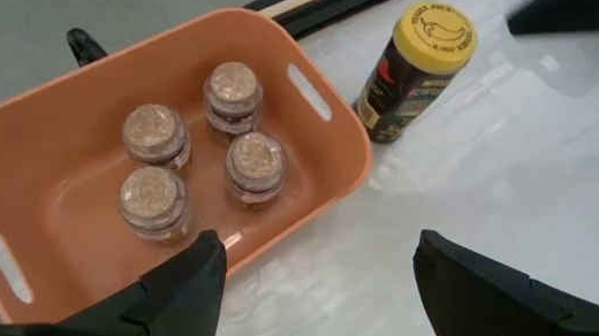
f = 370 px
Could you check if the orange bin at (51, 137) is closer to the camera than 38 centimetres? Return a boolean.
true
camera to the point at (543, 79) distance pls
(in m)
Approximately 0.385 metres.
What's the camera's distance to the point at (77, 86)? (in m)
Around 0.213 metres.
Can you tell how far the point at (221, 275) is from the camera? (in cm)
About 9.6 centimetres.
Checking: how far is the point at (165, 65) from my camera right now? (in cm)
24.4 centimetres, roughly.
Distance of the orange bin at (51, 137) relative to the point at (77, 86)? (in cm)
Straight line: 4.0 centimetres.
